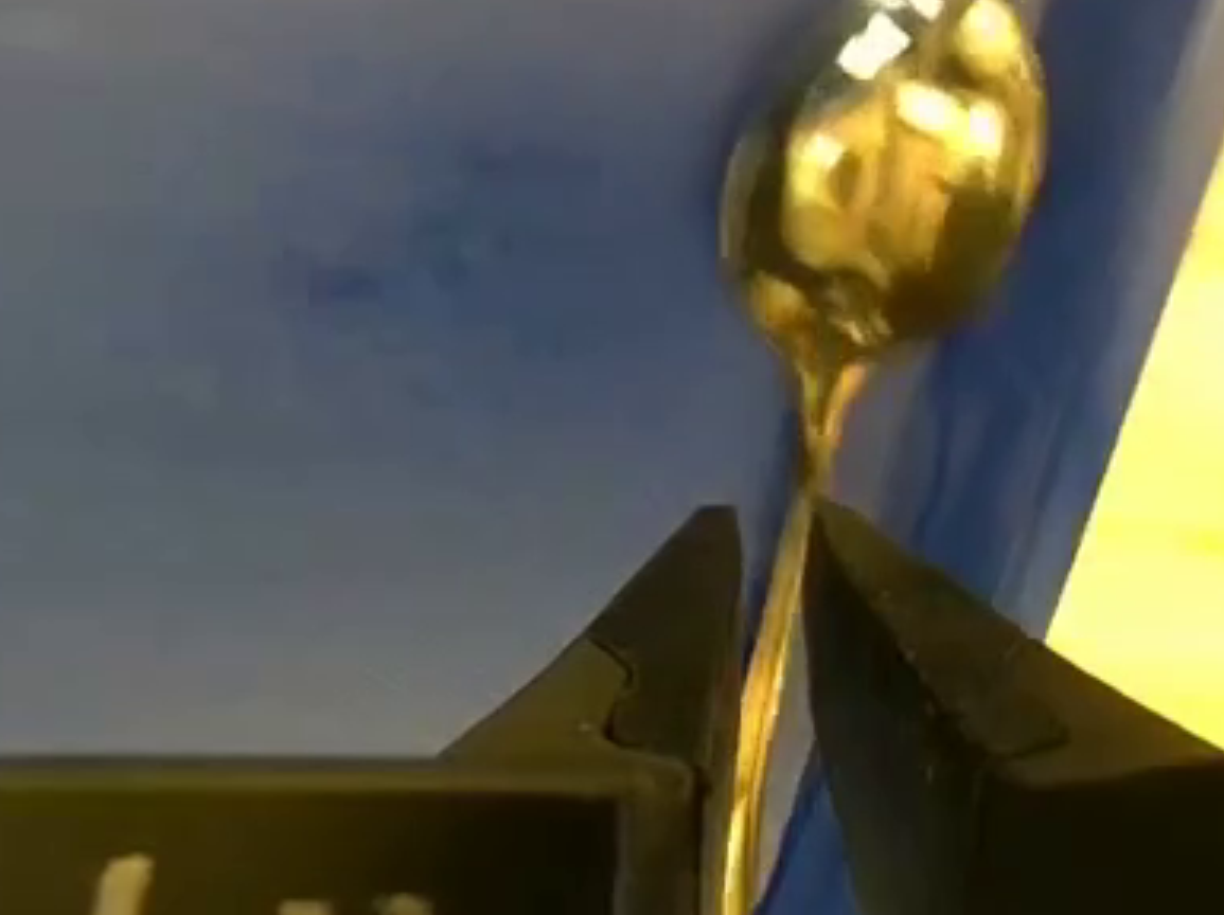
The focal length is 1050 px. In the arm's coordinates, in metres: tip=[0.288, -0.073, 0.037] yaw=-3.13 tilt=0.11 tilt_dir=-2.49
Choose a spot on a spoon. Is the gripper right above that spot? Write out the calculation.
Spoon: at (888, 163)
Spot straight below the gripper: (724, 456)
Offset right in the picture ~ 0.016 m
Offset up in the picture ~ 0.039 m
Picture right, in the arm's axes = (cos(yaw), sin(yaw)) = (cos(-3.13), sin(-3.13)) = (-1.000, -0.012)
Picture up, in the arm's axes = (-sin(yaw), cos(yaw)) = (0.012, -1.000)
Move = offset right * picture right + offset up * picture up = 0.016 * (-1.000, -0.012) + 0.039 * (0.012, -1.000) = (-0.016, -0.039) m
Goal = tip + move = (0.288, -0.073) + (-0.016, -0.039) = (0.272, -0.112) m
Length of the move = sqrt((-0.016)**2 + (-0.039)**2) = 0.042 m
Lined up (within 0.02 m)? 0.042 >= 0.02, so no
